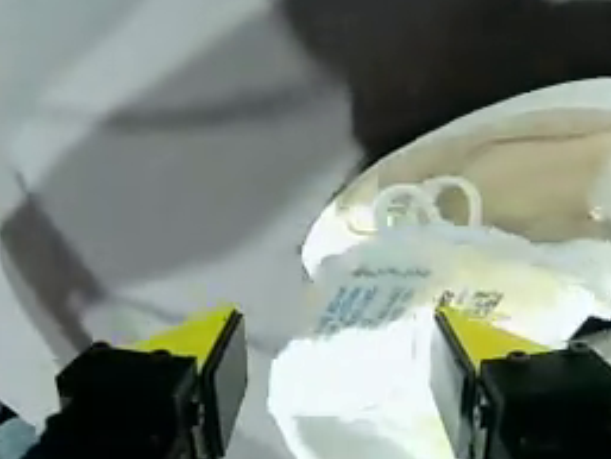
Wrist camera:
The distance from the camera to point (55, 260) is 38.4 centimetres.
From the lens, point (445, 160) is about 17.9 centimetres away.
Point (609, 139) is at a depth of 15.0 centimetres.
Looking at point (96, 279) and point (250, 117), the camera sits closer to point (250, 117).
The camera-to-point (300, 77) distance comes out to 22.3 centimetres.
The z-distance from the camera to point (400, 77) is 20.1 centimetres.
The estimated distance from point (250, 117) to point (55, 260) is 24.5 centimetres.
